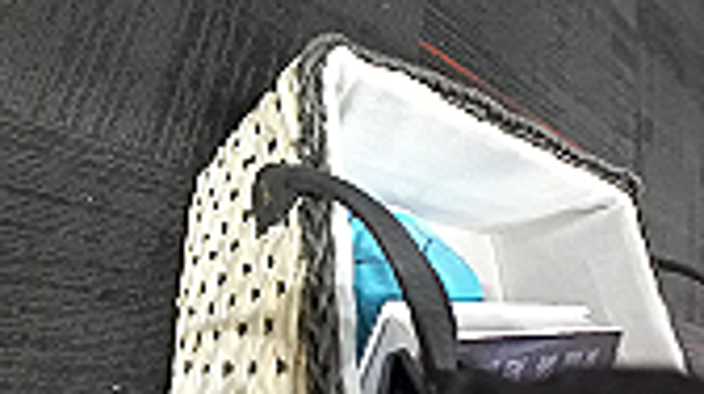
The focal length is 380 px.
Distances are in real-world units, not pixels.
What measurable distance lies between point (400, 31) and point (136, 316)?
41.2 cm

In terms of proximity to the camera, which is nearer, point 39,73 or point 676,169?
point 39,73

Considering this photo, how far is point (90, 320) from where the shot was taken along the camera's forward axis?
0.873 ft

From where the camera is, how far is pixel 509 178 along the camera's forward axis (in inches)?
13.48

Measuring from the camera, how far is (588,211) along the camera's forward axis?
1.270 feet

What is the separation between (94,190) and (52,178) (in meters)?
0.026

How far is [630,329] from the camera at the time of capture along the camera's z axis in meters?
0.349

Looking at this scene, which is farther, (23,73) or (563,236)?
(563,236)

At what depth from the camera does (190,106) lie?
1.040 ft

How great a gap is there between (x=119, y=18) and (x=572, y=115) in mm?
702

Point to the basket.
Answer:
(236, 308)

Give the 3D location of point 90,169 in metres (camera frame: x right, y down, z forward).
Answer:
(-0.188, -0.028, 0.273)

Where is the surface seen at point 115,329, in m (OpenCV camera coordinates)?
(-0.170, 0.089, 0.274)

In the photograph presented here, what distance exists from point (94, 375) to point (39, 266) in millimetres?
85

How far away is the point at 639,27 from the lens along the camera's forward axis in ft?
2.913

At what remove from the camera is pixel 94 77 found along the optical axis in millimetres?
280

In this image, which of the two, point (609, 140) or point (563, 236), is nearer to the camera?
point (563, 236)

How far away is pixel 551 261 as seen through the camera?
1.328 feet

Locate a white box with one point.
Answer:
[525, 341]
